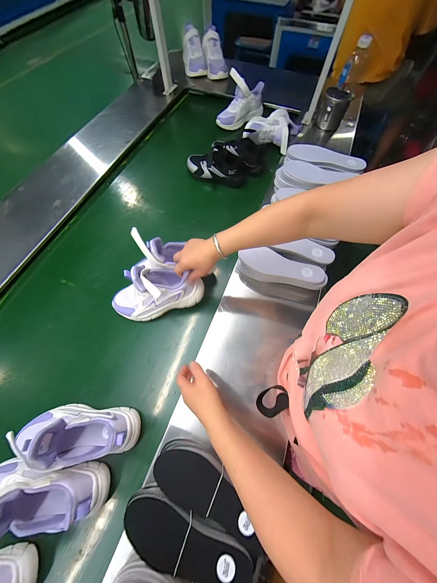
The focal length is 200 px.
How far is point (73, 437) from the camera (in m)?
0.339
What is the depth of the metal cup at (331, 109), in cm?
81.3
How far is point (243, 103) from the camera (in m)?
0.813
